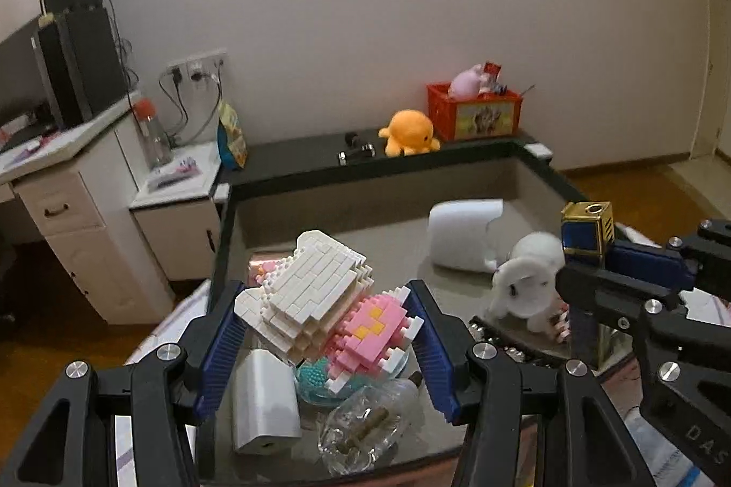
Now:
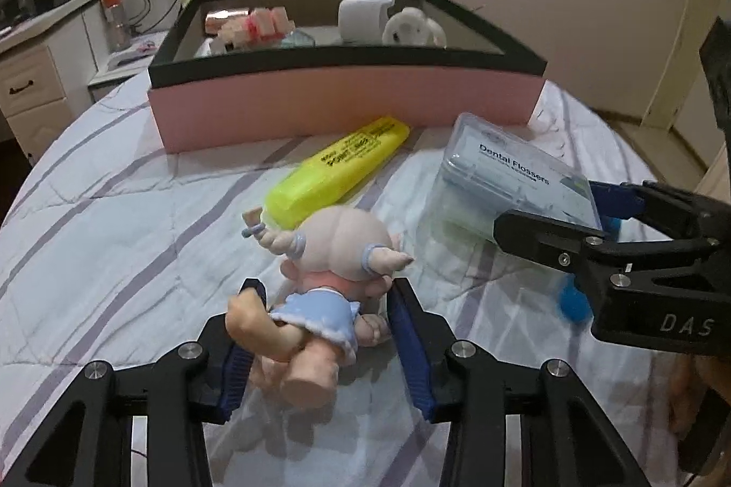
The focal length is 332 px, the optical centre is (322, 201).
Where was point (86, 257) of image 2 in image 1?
out of view
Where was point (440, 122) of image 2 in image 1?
hidden
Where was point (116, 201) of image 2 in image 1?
out of view
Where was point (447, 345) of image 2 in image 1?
on the gripper
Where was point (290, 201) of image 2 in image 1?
out of view
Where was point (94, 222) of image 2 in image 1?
out of view
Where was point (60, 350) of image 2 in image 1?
out of view
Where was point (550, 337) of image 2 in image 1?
out of view
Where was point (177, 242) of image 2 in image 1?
out of view
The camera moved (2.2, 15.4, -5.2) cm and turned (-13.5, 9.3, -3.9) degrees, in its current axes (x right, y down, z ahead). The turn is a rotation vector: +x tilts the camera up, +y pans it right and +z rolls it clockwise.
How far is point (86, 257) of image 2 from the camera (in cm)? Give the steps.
Match in image 1: out of view, so can't triangulate
Depth: about 13.1 cm
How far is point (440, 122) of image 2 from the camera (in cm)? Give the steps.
Match in image 1: hidden, so can't triangulate
Depth: about 21.8 cm
